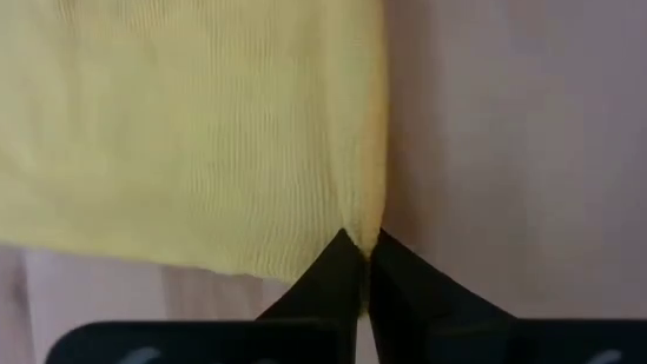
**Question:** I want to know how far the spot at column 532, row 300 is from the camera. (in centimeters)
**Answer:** 10.2 centimeters

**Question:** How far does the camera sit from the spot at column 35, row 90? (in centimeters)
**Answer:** 16.4 centimeters

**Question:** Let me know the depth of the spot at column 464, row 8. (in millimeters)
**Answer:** 106 millimeters

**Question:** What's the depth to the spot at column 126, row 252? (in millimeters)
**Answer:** 157 millimeters

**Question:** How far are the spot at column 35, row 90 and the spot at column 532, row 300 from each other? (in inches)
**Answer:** 8.1 inches

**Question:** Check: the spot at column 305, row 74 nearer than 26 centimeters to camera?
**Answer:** yes

